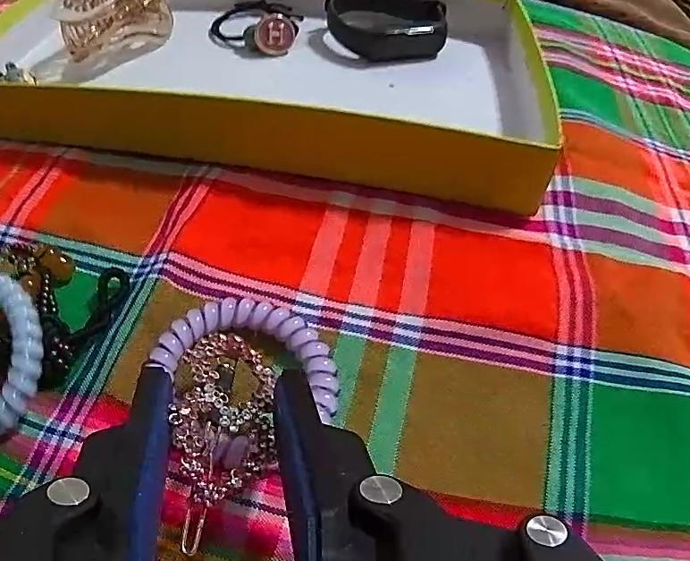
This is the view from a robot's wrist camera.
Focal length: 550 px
Question: If I'm looking through this camera, how far away is the point at (240, 54)?
Answer: 26.0 centimetres

Question: Find out if the point at (645, 459) is farther than 31 centimetres from the camera
Answer: No

Question: How much distance separates the camera from the point at (287, 74)?
Answer: 24.8 centimetres

Question: closer one? the point at (231, 552) / the point at (299, 250)
Answer: The point at (231, 552)

Question: Find the depth of the point at (98, 148).
Answer: 20.8 centimetres

Question: Where along the depth axis is the point at (652, 410), counting from the camera?
Answer: 15.3 centimetres

